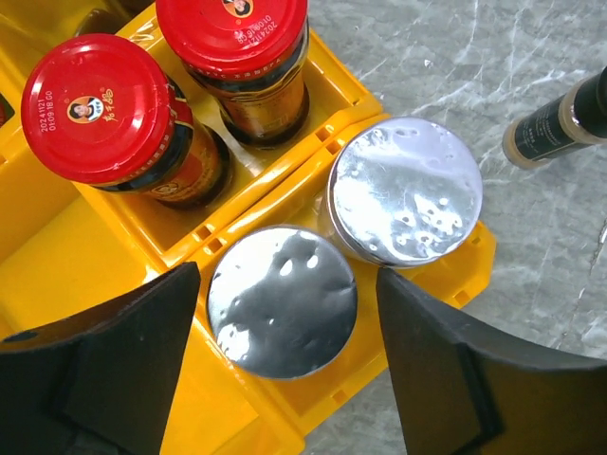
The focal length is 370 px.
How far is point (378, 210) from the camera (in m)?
0.137
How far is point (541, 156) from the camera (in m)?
0.261
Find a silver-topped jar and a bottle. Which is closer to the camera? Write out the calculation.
Silver-topped jar: pixel (281, 300), depth ≈ 13.4 cm
Bottle: pixel (567, 125), depth ≈ 22.0 cm
Compare the depths: 13.4 < 22.0
Answer: silver-topped jar
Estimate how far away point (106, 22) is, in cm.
26.6
